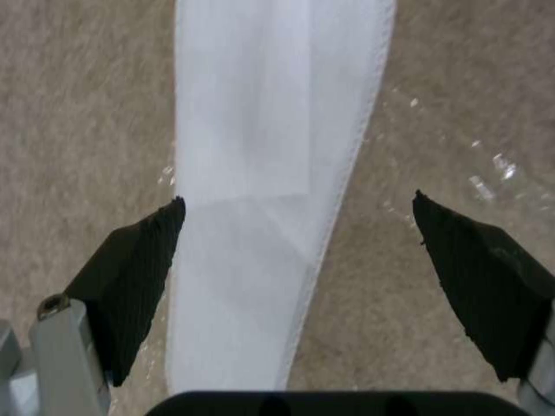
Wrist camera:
(1) Is the point at (226, 338) located more distant from the camera compared to the point at (465, 102)? Return a boolean.
Solution: True
(2) Is the white slipper at (259, 173) located more distant from the camera compared to the point at (524, 275)? Return a boolean.
Solution: True
(3) Is the point at (353, 119) located more distant from the camera compared to the point at (213, 275)? Return a boolean.
Solution: False
(4) Is the point at (22, 308) located more distant from the camera compared to the point at (126, 23)? Return a boolean.
Solution: True
(5) So how far is the white slipper at (259, 173) from the point at (213, 275)? I need it in centimeters.
Solution: I'd say 6.0cm.
